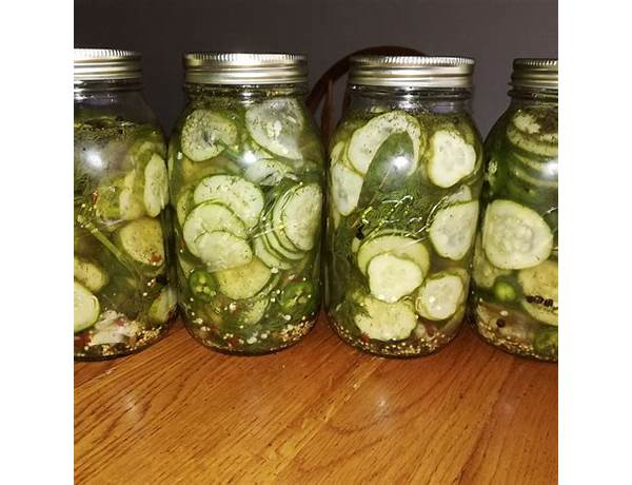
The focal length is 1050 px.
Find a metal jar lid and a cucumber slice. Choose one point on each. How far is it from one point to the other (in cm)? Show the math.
Metal jar lid: pixel (244, 69), depth ≈ 75.2 cm
Cucumber slice: pixel (379, 135), depth ≈ 76.7 cm
Difference in the image plane ≈ 10.8 cm
Depth difference = 76.7 - 75.2 = 1.5 cm
Total distance = √(difference in the image plane² + depth difference²) = √(10.8² + 1.5²) = 10.9 cm
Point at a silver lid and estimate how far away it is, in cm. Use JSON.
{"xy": [412, 71], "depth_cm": 74.7}
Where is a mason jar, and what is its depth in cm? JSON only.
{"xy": [118, 209], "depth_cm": 78.2}
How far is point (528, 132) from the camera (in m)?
0.782
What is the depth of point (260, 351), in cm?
82.3
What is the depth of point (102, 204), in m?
0.774
